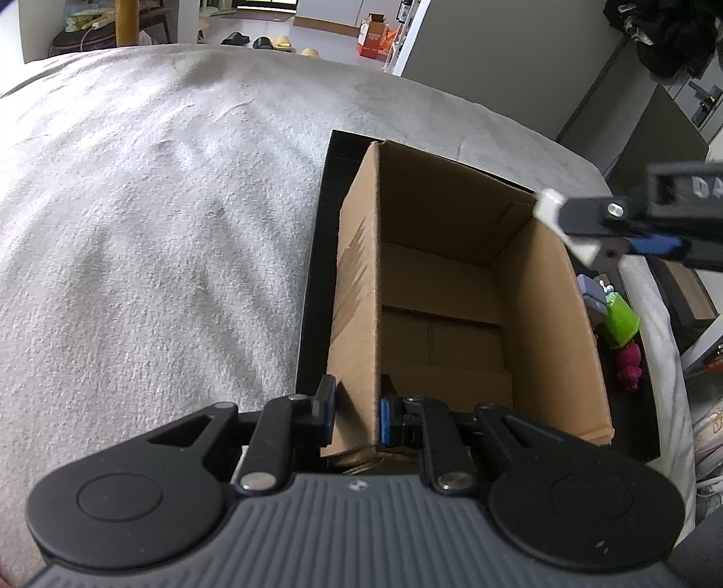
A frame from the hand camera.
distance from camera to the point at [404, 377] ... 9.3 inches
the point at [551, 51] distance from lens ... 42.2 inches
camera-to-point at [459, 340] distance ... 10.6 inches
the point at [134, 311] camera range ... 8.8 inches
the point at [459, 340]–the point at [404, 377] distance ... 2.6 inches
the point at [134, 311]–the point at [255, 406] distance ... 4.9 inches
range to the point at [314, 268] ... 10.6 inches
closer one (the point at [255, 406], the point at [420, 233]) ... the point at [255, 406]
